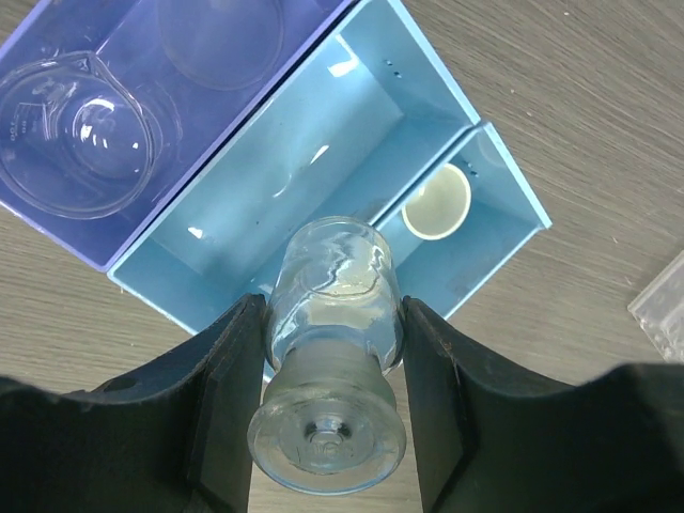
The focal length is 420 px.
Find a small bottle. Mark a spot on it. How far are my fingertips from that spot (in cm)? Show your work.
Where the fingertips would meet: at (333, 310), depth ≈ 14.9 cm
Small bottle: at (326, 435), depth ≈ 9.8 cm
Forward = object depth − fingertip depth = 9.8 − 14.9 = -5.1 cm
Right of the fingertips ≈ -0.1 cm
Down from the fingertips ≈ 2.3 cm
Straight-line distance = √(forward² + right² + down²) = √((-5.1)² + (-0.1)² + 2.3²) = 5.6 cm
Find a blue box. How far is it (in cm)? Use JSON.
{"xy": [371, 114], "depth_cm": 25.3}
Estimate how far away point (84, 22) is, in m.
0.17
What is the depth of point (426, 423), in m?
0.11
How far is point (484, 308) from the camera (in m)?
0.33
